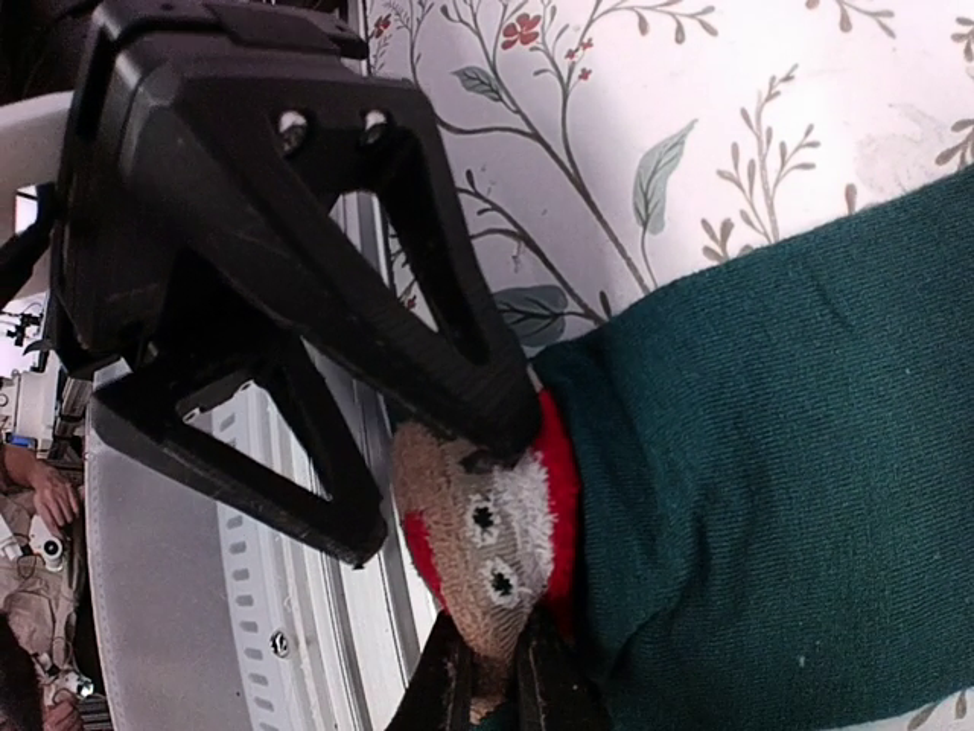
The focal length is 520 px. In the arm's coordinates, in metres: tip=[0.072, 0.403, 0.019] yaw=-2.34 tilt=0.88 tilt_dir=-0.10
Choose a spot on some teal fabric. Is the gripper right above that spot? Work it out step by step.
Teal fabric: pixel (769, 418)
Going straight down, the gripper lands at: (496, 627)
Offset right in the picture ≈ 0.051 m
Offset up in the picture ≈ 0.038 m
Picture right, in the arm's axes = (cos(yaw), sin(yaw)) = (cos(-2.34), sin(-2.34)) = (-0.696, -0.718)
Picture up, in the arm's axes = (-sin(yaw), cos(yaw)) = (0.718, -0.696)
Move = offset right × picture right + offset up × picture up = 0.051 × (-0.696, -0.718) + 0.038 × (0.718, -0.696) = (-0.008, -0.063) m
New position = tip + move = (0.072, 0.403) + (-0.008, -0.063) = (0.064, 0.340) m
Distance to move = √((-0.008)² + (-0.063)²) = 0.064 m
Lined up (within 0.02 m)? 0.064 ≥ 0.02, so no
